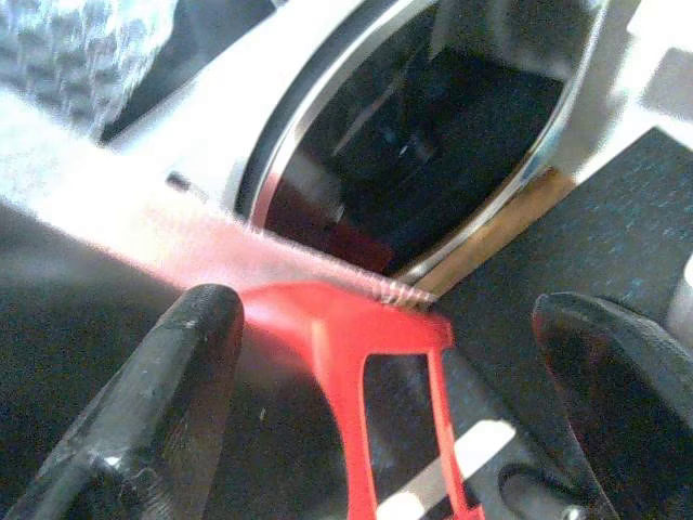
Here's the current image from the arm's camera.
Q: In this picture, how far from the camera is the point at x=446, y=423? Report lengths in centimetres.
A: 60.9 cm or so.
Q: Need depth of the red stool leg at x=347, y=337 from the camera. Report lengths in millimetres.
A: About 338 mm.
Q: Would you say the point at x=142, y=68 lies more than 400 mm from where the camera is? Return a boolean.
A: False
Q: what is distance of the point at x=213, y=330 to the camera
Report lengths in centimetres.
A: Somewhere near 7.8 cm.
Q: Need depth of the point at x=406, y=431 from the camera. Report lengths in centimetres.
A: It's roughly 60.9 cm from the lens.
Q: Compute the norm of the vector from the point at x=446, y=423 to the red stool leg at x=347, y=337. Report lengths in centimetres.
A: Around 34.7 cm.
